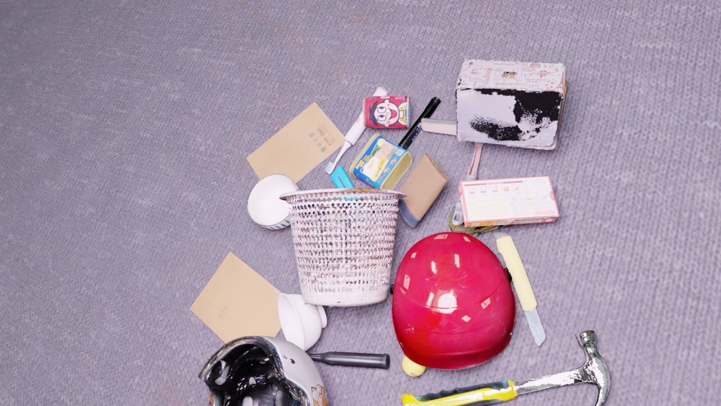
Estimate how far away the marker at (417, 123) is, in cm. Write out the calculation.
Edges: (438, 97), (401, 147)
Real size parallel to the image plane ≈ 12.7 cm
Size in pixels = √((438 - 401)² + (147 - 97)²) = 62 px
Focal length ≈ 520 px
Distance from the camera = focal length × real size / size in pixels = 520 × 12.7 / 62 = 106.5 cm
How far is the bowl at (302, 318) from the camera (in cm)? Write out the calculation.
Edges: (302, 296), (302, 349)
Real size parallel to the image plane ≈ 9.9 cm
Size in pixels = 349 - 296 = 53 px
Distance from the camera = focal length × real size / size in pixels = 520 × 9.9 / 53 = 97.1 cm
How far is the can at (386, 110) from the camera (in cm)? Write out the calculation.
Edges: (363, 112), (409, 112)
Real size parallel to the image plane ≈ 9.3 cm
Size in pixels = 409 - 363 = 46 px
Distance from the camera = focal length × real size / size in pixels = 520 × 9.3 / 46 = 105.1 cm
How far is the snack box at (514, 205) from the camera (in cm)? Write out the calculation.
Edges: (460, 203), (555, 198)
Real size parallel to the image plane ≈ 16.2 cm
Size in pixels = √((555 - 460)² + (203 - 198)²) = 95 px
Distance from the camera = focal length × real size / size in pixels = 520 × 16.2 / 95 = 88.7 cm
